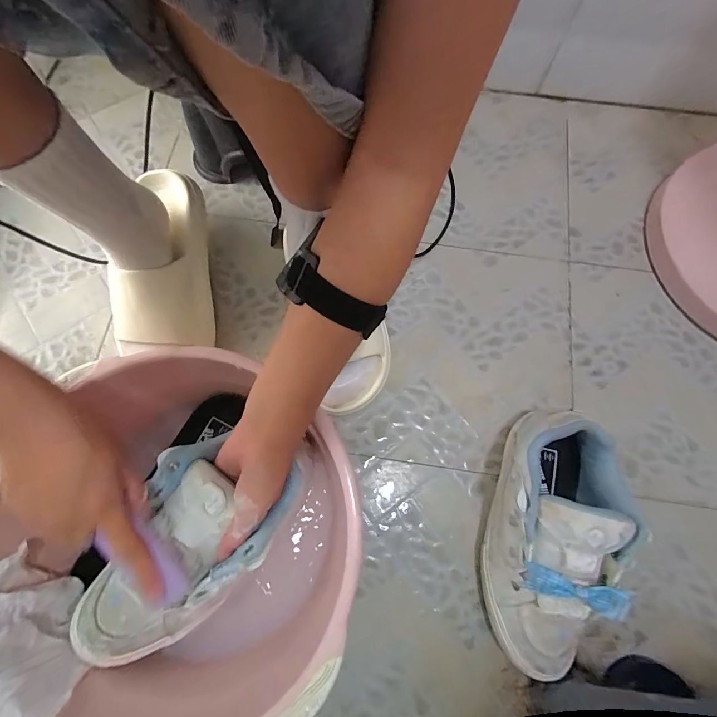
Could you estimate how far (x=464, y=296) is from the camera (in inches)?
19.48

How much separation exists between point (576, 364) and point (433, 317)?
0.194 metres

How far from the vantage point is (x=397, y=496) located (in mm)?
414

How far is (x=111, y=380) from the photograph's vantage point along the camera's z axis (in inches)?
13.13

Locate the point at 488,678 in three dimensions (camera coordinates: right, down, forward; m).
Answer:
(0.133, 0.329, 0.369)

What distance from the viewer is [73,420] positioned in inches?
9.67

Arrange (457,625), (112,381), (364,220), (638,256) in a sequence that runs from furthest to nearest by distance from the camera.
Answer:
(638,256)
(457,625)
(112,381)
(364,220)

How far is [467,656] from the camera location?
0.367m

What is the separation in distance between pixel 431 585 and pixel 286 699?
181mm

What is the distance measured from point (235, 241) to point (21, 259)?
0.299 meters

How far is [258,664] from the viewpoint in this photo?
0.318 meters

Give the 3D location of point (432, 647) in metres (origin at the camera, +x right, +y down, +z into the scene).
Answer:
(0.077, 0.297, 0.371)

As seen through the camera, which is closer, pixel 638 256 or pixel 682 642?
pixel 682 642

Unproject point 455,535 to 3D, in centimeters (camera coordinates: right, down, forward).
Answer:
(10.8, 19.7, 40.1)

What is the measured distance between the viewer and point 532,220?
52.1cm

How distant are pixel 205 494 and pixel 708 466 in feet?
1.820

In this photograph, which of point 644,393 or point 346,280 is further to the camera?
point 644,393

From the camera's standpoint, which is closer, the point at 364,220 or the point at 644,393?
the point at 364,220

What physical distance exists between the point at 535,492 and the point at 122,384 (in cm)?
39.9

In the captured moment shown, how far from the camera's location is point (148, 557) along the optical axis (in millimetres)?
275

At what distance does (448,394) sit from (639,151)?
51.0 cm

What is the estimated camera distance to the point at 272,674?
1.008 feet

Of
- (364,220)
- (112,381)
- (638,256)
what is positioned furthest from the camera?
(638,256)
